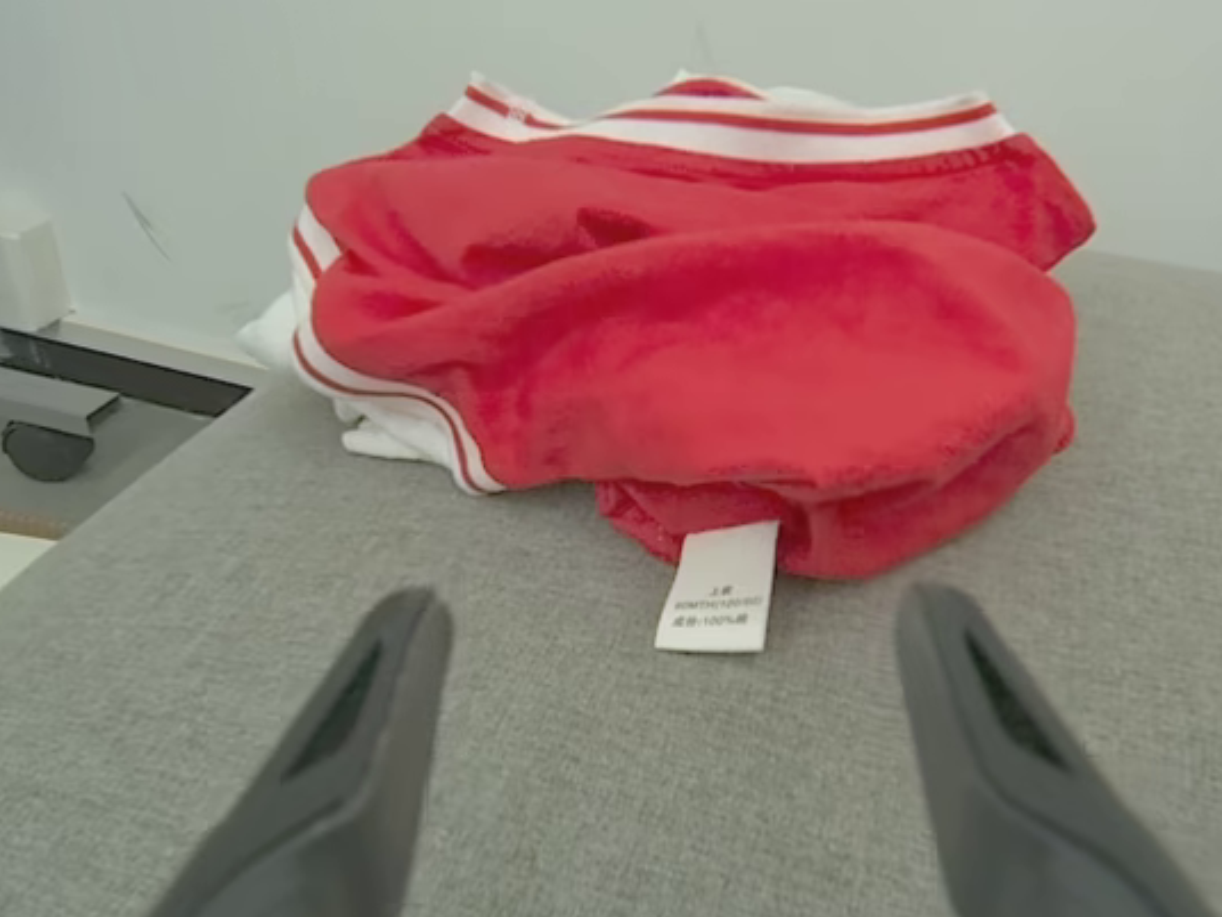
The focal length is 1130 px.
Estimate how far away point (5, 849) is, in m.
0.21
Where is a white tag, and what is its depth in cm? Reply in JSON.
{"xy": [719, 585], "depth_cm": 24.7}
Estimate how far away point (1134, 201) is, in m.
0.65
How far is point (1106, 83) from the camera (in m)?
0.62
